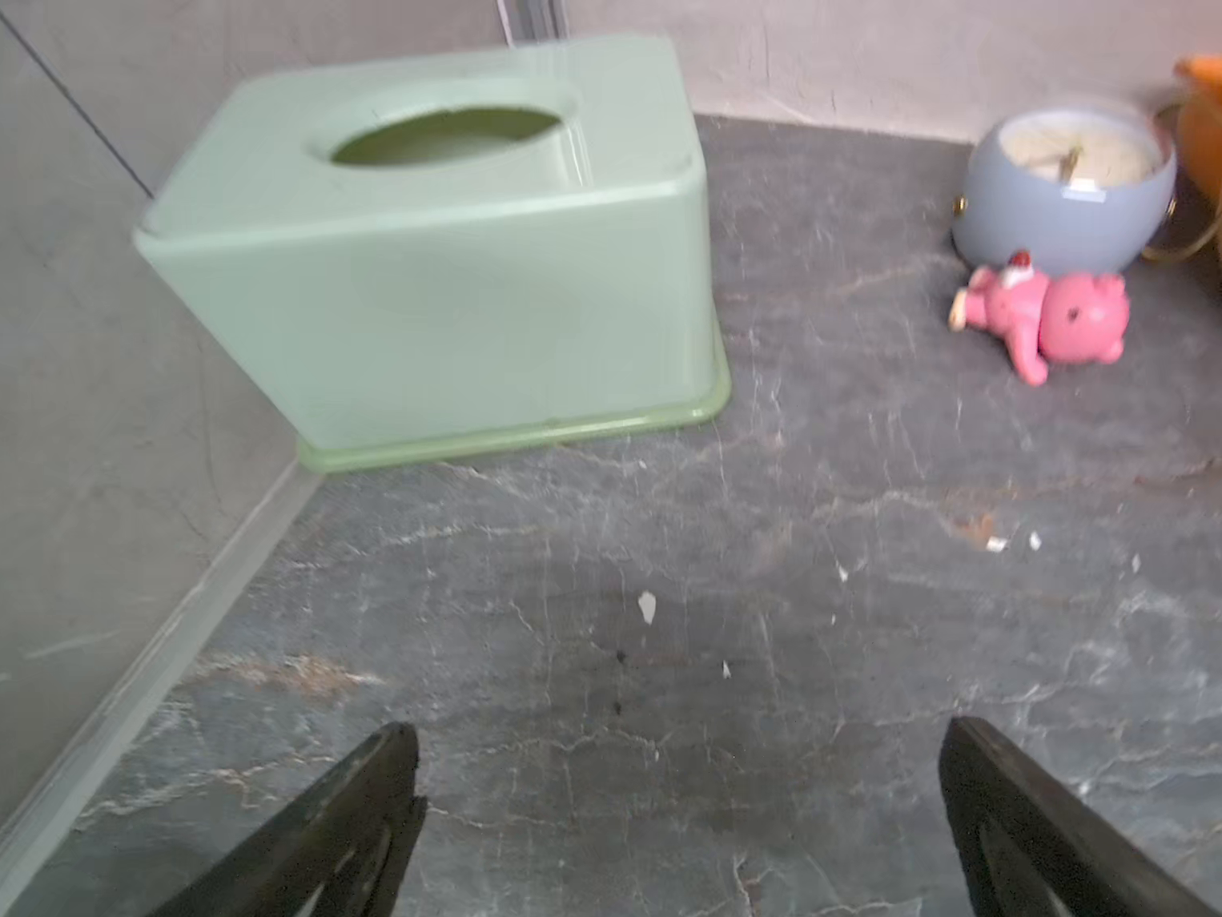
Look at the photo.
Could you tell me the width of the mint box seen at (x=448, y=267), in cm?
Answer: 17.1
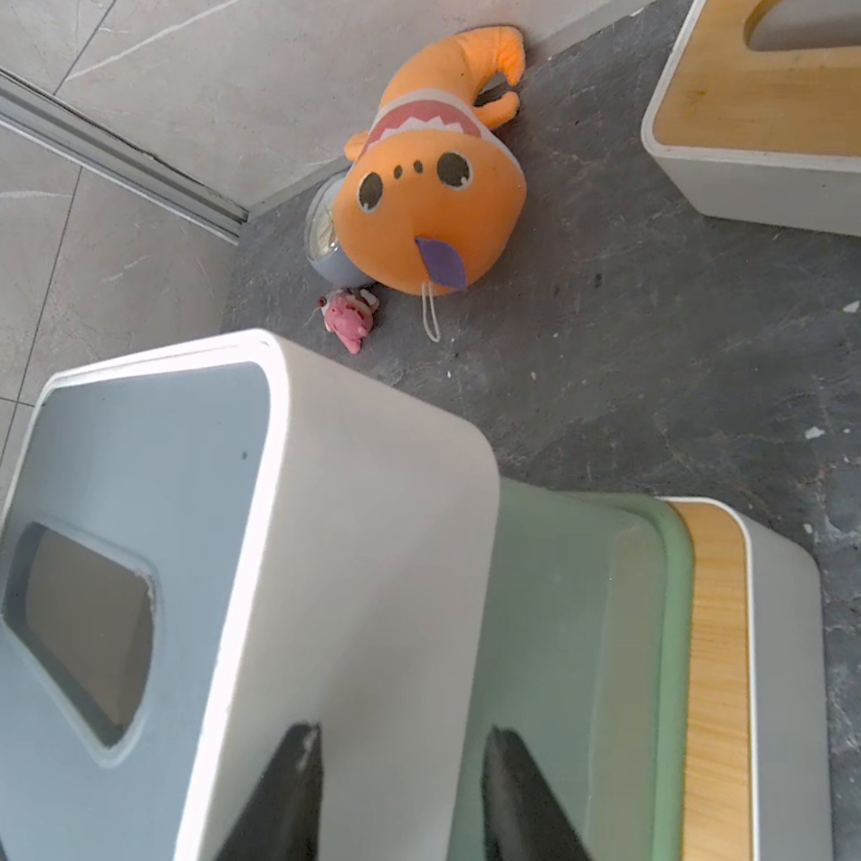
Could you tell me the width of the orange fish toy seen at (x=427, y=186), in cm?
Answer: 10.9
